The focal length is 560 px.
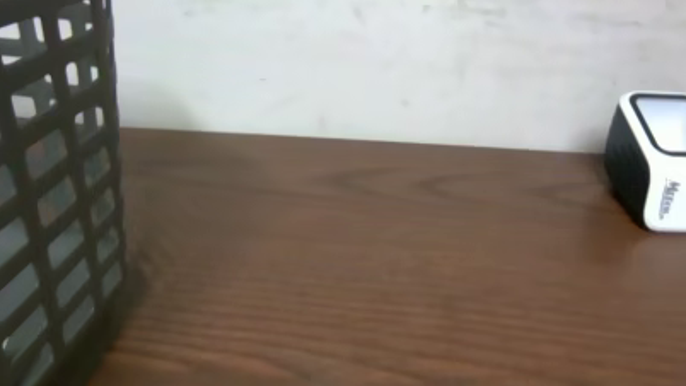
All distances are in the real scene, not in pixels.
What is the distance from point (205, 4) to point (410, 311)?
37.5 centimetres

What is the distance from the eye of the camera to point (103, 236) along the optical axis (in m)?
0.29

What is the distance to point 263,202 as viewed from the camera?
0.49 metres

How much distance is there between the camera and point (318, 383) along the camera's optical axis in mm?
311

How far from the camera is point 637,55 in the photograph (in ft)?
1.82

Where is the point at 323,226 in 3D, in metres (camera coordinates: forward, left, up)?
(0.460, 0.016, -0.028)

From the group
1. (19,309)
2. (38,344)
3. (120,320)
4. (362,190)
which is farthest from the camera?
(362,190)

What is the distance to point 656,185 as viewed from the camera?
0.44m

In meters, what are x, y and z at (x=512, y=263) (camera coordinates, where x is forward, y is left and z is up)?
(0.417, -0.131, -0.055)

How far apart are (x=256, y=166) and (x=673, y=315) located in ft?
1.25

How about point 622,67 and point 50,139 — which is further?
point 622,67

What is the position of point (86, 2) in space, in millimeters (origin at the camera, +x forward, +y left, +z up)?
(259, 114, 85)

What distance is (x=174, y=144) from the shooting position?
1.967 feet

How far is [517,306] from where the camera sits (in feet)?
1.23

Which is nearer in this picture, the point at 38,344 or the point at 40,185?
the point at 40,185

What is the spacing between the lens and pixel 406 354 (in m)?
0.33

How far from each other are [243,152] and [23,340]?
354 millimetres

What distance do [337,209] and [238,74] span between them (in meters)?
0.20

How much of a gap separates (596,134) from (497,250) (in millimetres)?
247

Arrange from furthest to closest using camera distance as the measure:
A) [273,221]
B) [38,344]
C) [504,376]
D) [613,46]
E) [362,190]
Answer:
1. [613,46]
2. [362,190]
3. [273,221]
4. [504,376]
5. [38,344]

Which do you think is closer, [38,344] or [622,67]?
[38,344]

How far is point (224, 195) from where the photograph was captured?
0.50 metres

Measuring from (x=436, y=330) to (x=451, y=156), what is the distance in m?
0.28
